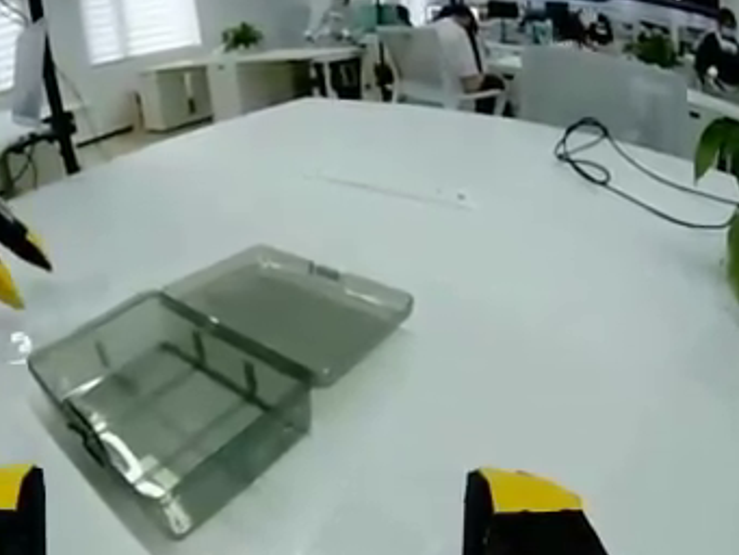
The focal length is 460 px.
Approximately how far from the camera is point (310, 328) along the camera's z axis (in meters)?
0.324

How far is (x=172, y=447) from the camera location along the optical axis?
0.250 metres

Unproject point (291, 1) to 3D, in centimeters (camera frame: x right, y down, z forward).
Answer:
(-94.8, -413.8, 592.7)

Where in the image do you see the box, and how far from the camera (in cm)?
(213, 358), 30.5 cm

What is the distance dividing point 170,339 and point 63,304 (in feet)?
0.506

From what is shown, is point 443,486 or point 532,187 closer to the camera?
point 443,486

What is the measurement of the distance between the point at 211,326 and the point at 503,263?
0.970ft

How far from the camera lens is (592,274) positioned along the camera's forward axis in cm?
43.7

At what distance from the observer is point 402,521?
0.721 feet

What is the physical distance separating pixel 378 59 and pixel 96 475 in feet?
13.965

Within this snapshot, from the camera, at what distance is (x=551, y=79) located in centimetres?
151.9

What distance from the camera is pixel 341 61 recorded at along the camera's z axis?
4.054 m

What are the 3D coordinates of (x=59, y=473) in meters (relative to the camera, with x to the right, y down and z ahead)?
(-0.185, 0.127, 0.219)

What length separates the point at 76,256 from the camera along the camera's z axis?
18.35 inches

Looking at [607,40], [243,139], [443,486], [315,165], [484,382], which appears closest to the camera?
[443,486]

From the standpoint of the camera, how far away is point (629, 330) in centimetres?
35.7

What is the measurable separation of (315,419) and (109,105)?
532.0 centimetres

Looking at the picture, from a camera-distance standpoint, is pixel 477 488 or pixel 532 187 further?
pixel 532 187
